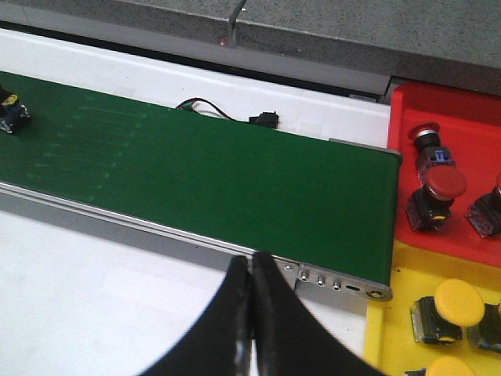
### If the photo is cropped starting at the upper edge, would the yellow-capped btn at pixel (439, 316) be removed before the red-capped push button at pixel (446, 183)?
No.

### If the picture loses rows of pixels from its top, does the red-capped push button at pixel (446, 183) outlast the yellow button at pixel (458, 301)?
No.

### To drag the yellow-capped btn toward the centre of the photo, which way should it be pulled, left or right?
Left.

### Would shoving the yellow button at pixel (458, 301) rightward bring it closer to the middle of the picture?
No.

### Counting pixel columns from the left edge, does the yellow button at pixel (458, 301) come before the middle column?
No.

